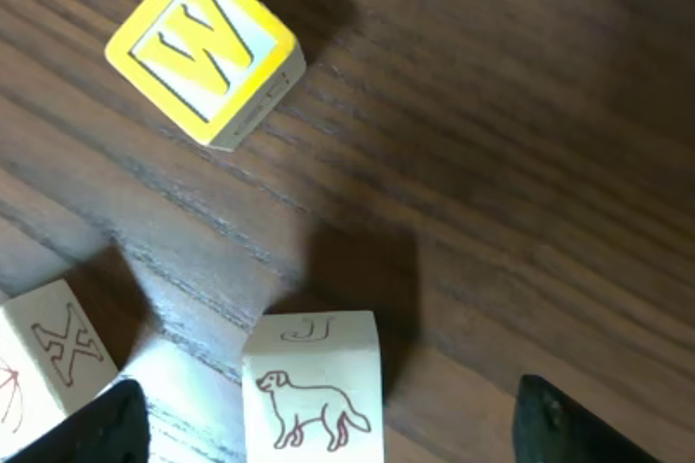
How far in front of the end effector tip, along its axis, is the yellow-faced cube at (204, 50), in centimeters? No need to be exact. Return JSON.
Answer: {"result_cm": 5}
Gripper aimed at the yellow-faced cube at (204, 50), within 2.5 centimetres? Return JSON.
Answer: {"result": false}
